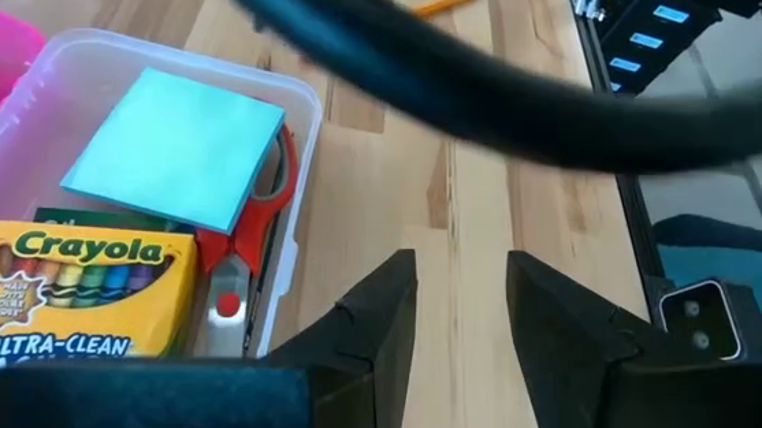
Prompt: Determine how far the end effector tips are from the crayon box seen at 84,289. No need to be exact.
Response: around 15 cm

